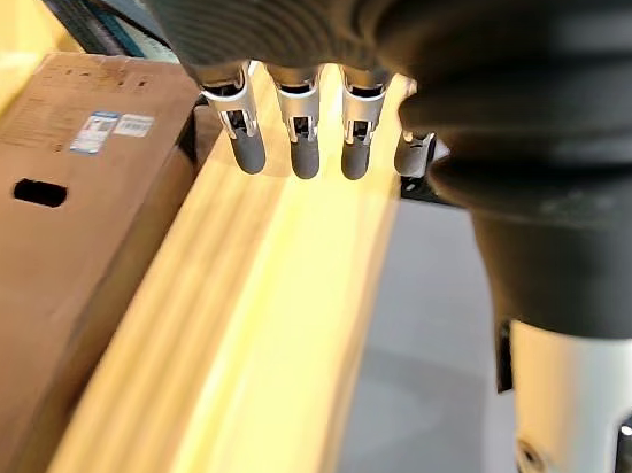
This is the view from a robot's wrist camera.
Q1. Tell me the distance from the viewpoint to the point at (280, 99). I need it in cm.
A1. 12.0 centimetres

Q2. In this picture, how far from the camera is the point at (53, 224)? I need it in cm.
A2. 33.8 centimetres

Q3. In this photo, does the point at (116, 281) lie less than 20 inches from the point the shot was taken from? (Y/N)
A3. Y

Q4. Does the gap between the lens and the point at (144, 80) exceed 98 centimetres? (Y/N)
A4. N

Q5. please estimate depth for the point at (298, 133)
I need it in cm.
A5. 13.1 centimetres

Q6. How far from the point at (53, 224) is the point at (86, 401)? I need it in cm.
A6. 27.1 centimetres

